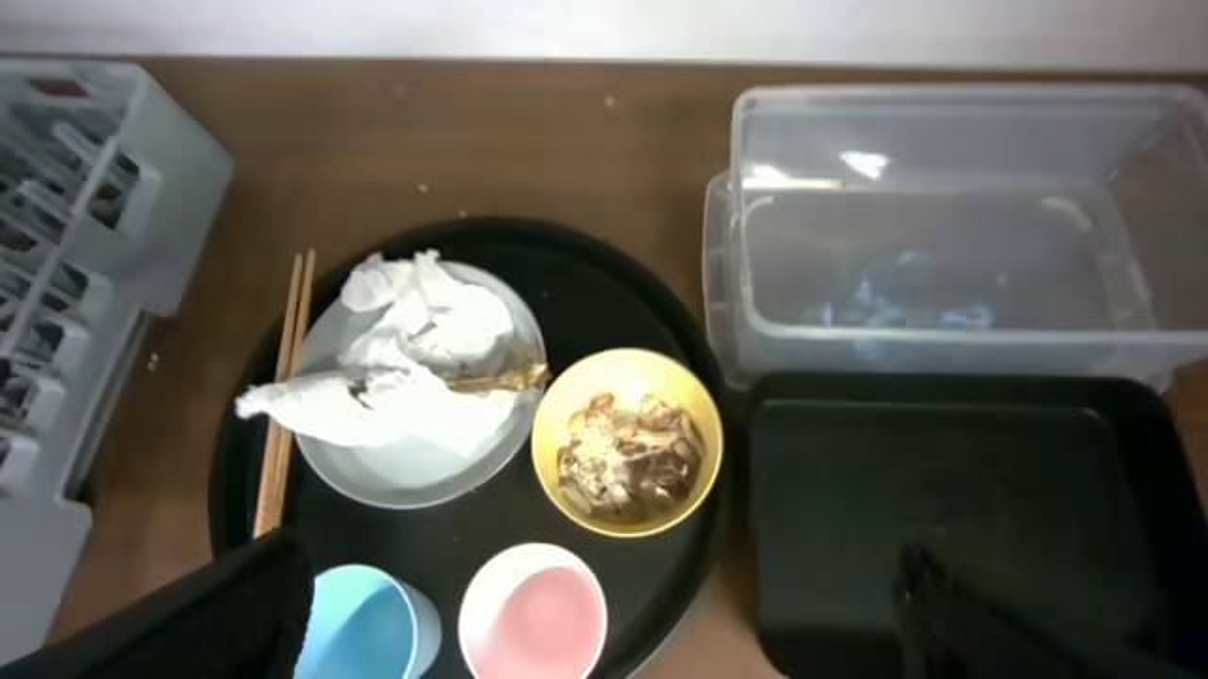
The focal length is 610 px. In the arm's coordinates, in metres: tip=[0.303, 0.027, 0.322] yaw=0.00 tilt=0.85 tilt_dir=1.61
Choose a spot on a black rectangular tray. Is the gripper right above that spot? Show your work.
Black rectangular tray: pixel (944, 470)
Spot straight below the gripper: (621, 599)
Error right in the picture ~ 0.222 m
Error up in the picture ~ 0.082 m
Picture right, in the arm's axes = (cos(yaw), sin(yaw)) = (cos(0.00), sin(0.00)) = (1.000, 0.000)
Picture up, in the arm's axes = (-sin(yaw), cos(yaw)) = (0.000, 1.000)
Move = error right * picture right + error up * picture up = 0.222 * (1.000, 0.000) + 0.082 * (0.000, 1.000) = (0.222, 0.082) m
New position = tip + move = (0.303, 0.027) + (0.222, 0.082) = (0.525, 0.109) m
Length of the move = sqrt(0.222**2 + 0.082**2) = 0.237 m
Lined up (within 0.02 m)? 0.237 >= 0.02, so no
